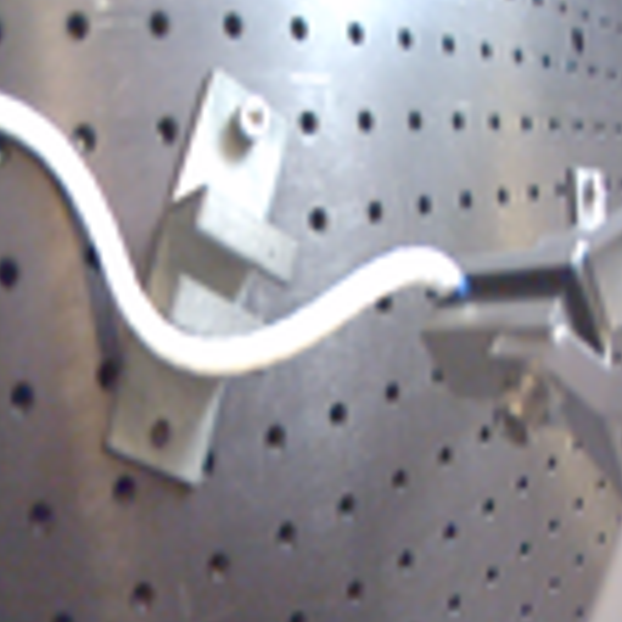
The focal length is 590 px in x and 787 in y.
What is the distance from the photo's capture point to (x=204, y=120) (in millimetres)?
152

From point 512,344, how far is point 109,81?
108 millimetres

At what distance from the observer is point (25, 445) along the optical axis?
0.128 m

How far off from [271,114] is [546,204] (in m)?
0.141

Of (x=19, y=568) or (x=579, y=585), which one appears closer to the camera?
(x=19, y=568)

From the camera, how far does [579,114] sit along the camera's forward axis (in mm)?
265

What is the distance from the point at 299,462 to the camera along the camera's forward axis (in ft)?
0.564

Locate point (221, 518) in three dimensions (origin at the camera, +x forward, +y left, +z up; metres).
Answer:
(0.157, 0.025, -0.043)

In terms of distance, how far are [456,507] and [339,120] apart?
114mm

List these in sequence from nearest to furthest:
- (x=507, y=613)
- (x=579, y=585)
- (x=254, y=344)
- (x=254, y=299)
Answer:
(x=254, y=344) → (x=254, y=299) → (x=507, y=613) → (x=579, y=585)

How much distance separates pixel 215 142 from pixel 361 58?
0.060 meters

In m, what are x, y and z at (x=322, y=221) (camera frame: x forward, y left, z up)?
(0.181, -0.003, 0.021)

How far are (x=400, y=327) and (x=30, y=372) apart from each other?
11.7cm

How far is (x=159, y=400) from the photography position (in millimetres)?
145

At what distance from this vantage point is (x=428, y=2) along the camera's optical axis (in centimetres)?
20.5

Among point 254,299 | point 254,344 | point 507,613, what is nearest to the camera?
point 254,344

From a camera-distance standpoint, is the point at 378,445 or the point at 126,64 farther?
the point at 378,445

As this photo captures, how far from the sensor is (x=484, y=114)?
22.1cm

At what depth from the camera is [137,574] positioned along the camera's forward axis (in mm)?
143

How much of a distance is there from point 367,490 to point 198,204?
94 mm

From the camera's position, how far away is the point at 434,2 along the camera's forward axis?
20.7 centimetres

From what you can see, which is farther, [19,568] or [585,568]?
[585,568]

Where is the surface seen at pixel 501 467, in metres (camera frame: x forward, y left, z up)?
(0.225, -0.076, -0.047)
